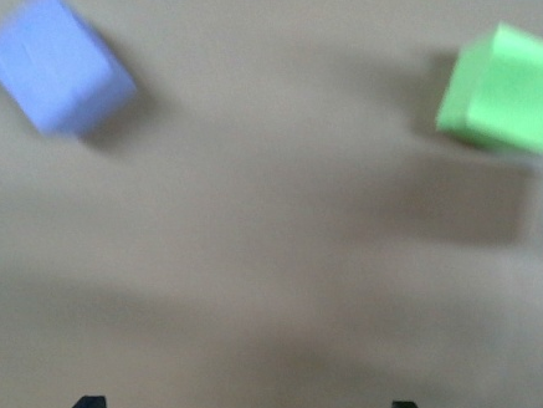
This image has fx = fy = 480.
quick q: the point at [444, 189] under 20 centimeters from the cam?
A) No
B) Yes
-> A
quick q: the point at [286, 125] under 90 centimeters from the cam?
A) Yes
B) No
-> A
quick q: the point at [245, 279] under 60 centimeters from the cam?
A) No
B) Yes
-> B
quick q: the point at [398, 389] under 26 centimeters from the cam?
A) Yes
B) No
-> B
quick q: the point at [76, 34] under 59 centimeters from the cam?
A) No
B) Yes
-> B
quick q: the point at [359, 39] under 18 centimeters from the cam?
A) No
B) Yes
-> A
